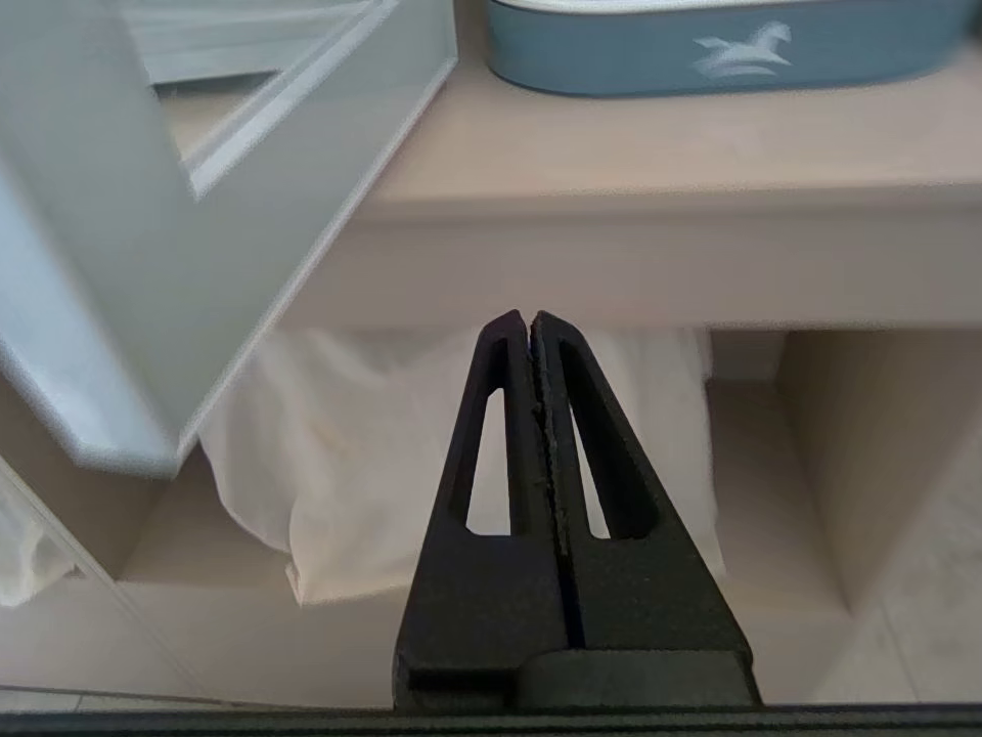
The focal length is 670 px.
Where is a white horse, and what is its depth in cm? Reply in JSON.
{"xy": [738, 59], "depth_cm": 42.0}
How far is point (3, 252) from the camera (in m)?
0.160
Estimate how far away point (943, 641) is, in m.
1.016
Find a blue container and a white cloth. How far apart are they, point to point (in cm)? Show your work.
Blue container: at (574, 47), depth ≈ 42.9 cm
White cloth: at (323, 436), depth ≈ 67.5 cm
Gap in the image plane ≈ 35.1 cm
Depth gap = 67.5 - 42.9 = 24.6 cm
Distance = sqrt(gap in the image plane^2 + depth gap^2) = sqrt(35.1^2 + 24.6^2) = 42.9 cm
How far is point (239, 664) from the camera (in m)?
0.916
